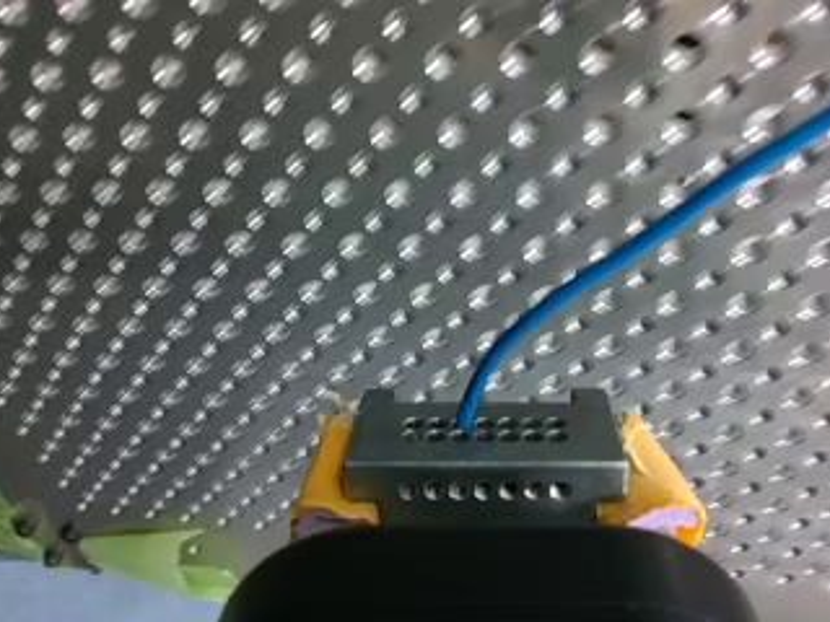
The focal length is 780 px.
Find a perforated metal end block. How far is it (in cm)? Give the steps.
Location: (522, 472)
Edges: (348, 457), (623, 457)
Size in the image = 623 - 348 = 275 px
Real size ≈ 4.0 cm
Depth = focal length × real size / size in the image = 780 × 4.0 / 275 = 11.3 cm
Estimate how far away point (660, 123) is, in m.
0.20
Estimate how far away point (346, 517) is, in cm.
11.2
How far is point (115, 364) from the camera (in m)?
0.32
